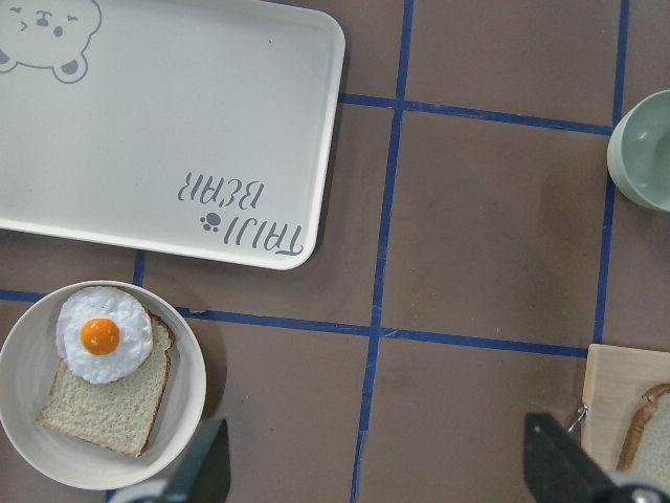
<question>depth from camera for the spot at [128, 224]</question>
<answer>48.8 cm.</answer>
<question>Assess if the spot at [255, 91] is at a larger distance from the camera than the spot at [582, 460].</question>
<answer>Yes.</answer>
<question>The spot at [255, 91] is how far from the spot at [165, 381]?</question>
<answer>30.4 cm.</answer>
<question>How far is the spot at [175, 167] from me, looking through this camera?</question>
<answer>49.2 cm.</answer>
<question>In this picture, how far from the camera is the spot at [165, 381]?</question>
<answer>47.2 cm.</answer>
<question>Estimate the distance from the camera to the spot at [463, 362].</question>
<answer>50.3 cm.</answer>
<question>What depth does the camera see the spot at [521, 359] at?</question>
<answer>50.6 cm.</answer>
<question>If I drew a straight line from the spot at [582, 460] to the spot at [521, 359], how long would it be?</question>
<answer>41.7 cm.</answer>
